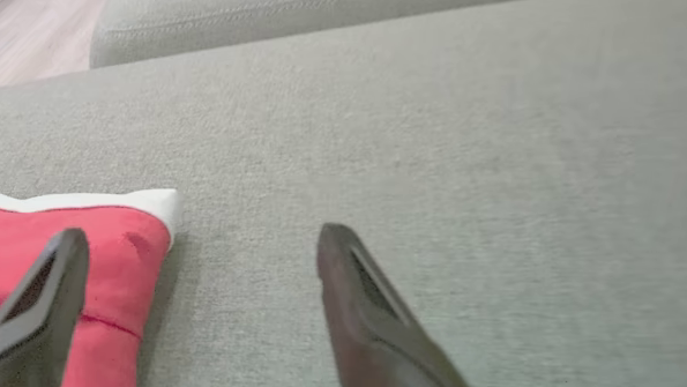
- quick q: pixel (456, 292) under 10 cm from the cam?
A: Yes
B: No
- B: No
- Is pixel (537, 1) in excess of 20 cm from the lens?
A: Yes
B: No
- A: Yes
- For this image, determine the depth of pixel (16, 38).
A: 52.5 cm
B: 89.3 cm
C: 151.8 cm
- C: 151.8 cm
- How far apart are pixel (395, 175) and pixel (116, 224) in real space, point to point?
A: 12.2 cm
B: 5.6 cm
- A: 12.2 cm
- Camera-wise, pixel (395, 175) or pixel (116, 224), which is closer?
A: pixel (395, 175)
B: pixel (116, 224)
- B: pixel (116, 224)
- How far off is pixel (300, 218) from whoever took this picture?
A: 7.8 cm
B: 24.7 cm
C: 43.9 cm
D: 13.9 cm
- B: 24.7 cm
